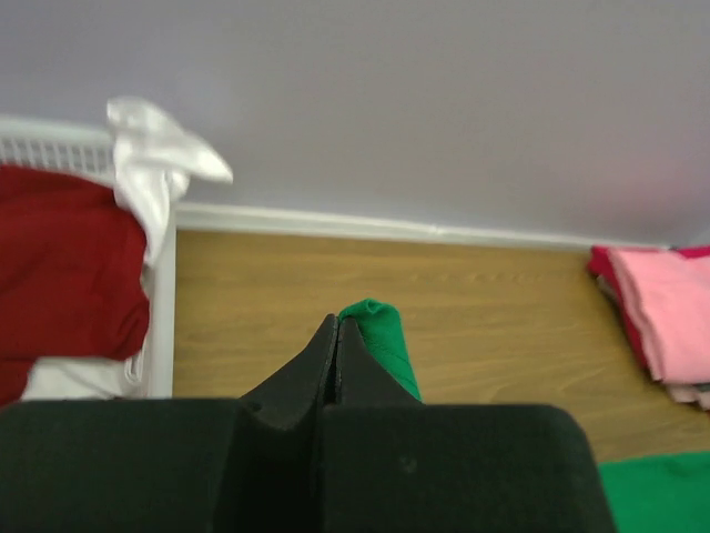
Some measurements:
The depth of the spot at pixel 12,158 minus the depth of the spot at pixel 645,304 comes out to -19.8 cm.
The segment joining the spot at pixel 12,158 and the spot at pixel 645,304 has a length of 74.8 cm.
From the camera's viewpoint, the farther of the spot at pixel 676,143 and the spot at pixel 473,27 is the spot at pixel 676,143.
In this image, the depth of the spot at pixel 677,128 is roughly 58.0 cm.
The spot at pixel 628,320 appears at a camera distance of 60.9 cm.
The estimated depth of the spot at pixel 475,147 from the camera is 54.0 cm.
